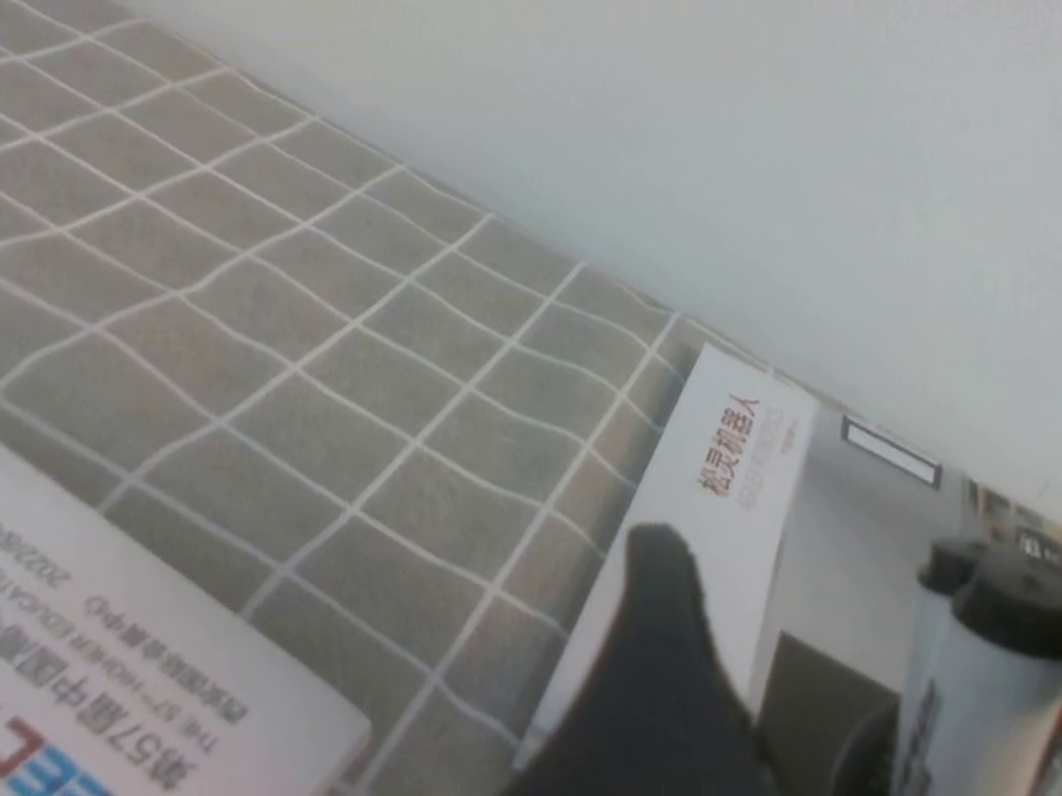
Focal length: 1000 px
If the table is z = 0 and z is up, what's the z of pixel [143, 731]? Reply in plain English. Measured up from the table, pixel [143, 731] is at 2.8 cm.
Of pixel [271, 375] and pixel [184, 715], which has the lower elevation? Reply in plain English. The one that's lower is pixel [271, 375].
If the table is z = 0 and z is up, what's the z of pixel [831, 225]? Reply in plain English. Relative to the table, the height of pixel [831, 225] is 6.2 cm.
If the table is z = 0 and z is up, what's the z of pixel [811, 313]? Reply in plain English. Pixel [811, 313] is 2.4 cm above the table.
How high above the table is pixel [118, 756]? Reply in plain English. Pixel [118, 756] is 2.8 cm above the table.
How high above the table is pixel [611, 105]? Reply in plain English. Pixel [611, 105] is 6.3 cm above the table.
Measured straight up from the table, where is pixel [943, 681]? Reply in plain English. Measured up from the table, pixel [943, 681] is at 12.0 cm.
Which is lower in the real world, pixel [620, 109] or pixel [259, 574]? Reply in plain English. The one that's lower is pixel [259, 574].
